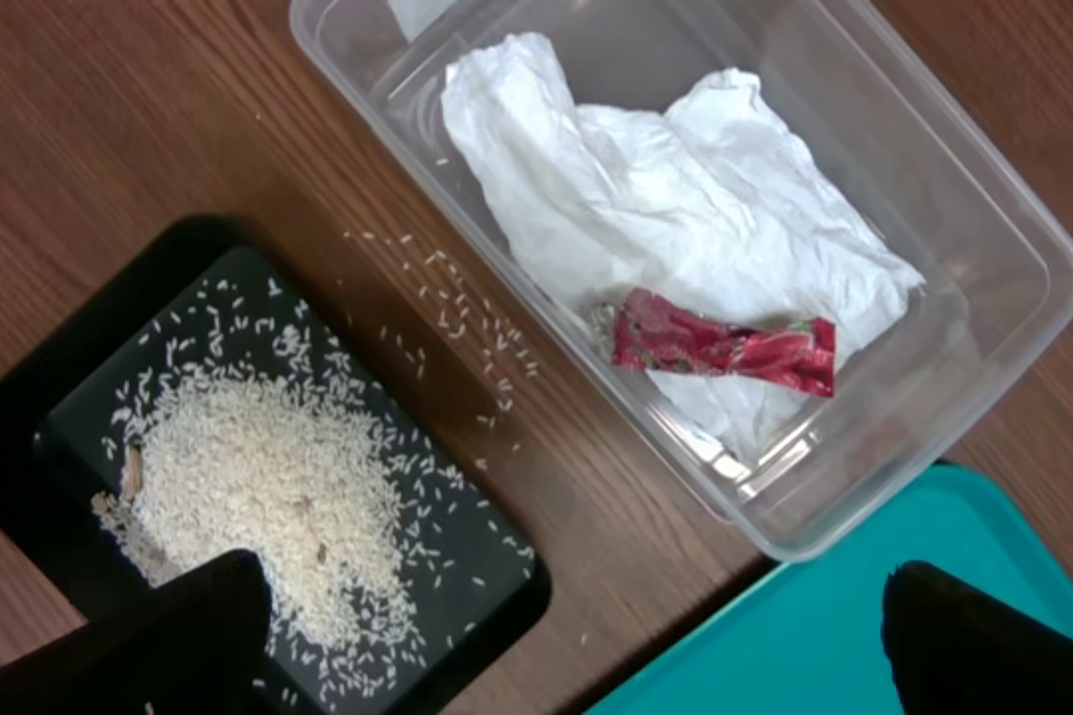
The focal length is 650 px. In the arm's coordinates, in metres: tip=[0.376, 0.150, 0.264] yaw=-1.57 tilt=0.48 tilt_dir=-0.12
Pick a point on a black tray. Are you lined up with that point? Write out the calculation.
Black tray: at (32, 463)
Spot straight below the gripper: (548, 426)
Offset right in the picture ≈ -0.283 m
Offset up in the picture ≈ -0.024 m
Picture right, in the arm's axes = (cos(yaw), sin(yaw)) = (cos(-1.57), sin(-1.57)) = (0.001, -1.000)
Picture up, in the arm's axes = (-sin(yaw), cos(yaw)) = (1.000, 0.001)
Move = offset right × picture right + offset up × picture up = -0.283 × (0.001, -1.000) + (-0.024) × (1.000, 0.001) = (-0.024, 0.283) m
New position = tip + move = (0.376, 0.150) + (-0.024, 0.283) = (0.352, 0.433) m
Length of the move = √((-0.024)² + 0.283²) = 0.284 m
Lined up (within 0.02 m)? 0.284 ≥ 0.02, so no
